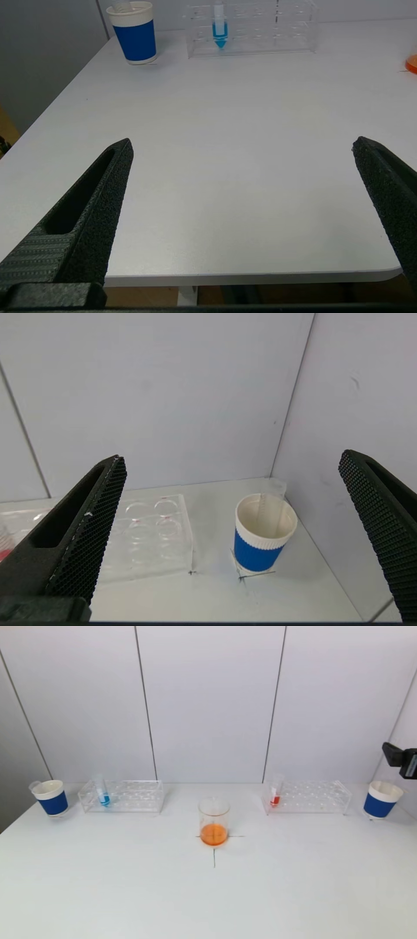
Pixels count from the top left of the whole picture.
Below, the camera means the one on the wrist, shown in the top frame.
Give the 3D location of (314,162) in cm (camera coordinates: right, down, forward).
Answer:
(11.4, 0.7, 29.5)

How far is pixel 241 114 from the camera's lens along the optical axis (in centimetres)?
37.5

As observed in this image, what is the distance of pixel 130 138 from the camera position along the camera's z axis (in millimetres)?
356

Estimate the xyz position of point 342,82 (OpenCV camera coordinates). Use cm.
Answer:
(20.7, -11.4, 41.8)

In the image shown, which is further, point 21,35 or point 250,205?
point 21,35

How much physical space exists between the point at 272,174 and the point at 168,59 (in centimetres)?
35.4

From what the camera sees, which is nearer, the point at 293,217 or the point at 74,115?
the point at 293,217

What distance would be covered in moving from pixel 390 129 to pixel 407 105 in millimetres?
68

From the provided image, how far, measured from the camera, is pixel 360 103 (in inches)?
14.59

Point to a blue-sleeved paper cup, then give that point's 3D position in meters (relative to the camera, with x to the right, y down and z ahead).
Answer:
(136, 32), at (-0.123, -0.212, 0.483)

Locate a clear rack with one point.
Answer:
(253, 26)

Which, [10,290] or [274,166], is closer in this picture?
[10,290]

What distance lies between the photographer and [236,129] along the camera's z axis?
1.150 ft

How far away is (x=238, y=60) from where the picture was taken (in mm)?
507

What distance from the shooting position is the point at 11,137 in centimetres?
177.9

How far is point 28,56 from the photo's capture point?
0.833 meters

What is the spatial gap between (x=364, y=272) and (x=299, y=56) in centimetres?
40.3

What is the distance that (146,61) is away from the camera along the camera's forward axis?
0.527 metres

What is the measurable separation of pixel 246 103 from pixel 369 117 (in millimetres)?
161
